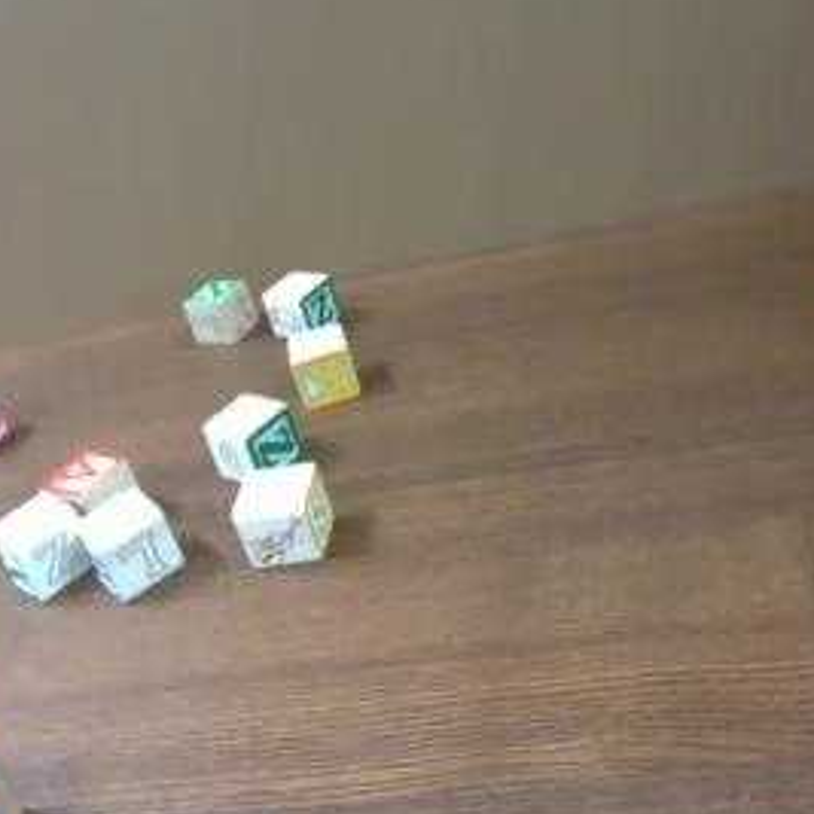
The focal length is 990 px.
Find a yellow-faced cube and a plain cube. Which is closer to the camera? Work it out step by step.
Yellow-faced cube: pixel (318, 346), depth ~ 51.2 cm
Plain cube: pixel (285, 519), depth ~ 38.8 cm
Comparison: 38.8 < 51.2
Closer to the camera: plain cube
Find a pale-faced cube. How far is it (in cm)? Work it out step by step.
Position in the image: (35, 538)
Opposite edges: (18, 507), (69, 583)
Size in the image = sqrt((69 - 18)**2 + (583 - 507)**2) = 92 px
Actual size ~ 3.9 cm
Distance from the camera = focal length * actual size / size in the image = 990 * 3.9 / 92 = 42.0 cm
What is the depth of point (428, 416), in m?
0.473
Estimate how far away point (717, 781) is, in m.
0.270
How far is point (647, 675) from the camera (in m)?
0.308
